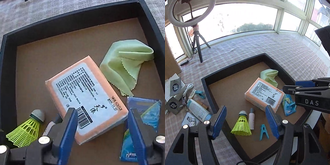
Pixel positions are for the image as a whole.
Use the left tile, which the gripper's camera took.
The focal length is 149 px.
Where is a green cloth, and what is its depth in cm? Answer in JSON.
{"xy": [126, 64], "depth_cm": 25.4}
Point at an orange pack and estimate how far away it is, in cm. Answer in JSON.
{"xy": [82, 95], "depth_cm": 20.7}
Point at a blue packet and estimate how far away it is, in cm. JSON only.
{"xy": [151, 111], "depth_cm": 22.8}
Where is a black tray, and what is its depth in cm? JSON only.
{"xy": [162, 47], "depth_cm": 22.8}
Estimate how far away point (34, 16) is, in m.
0.35
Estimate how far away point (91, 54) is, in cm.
28.6
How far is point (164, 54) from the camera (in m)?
0.22
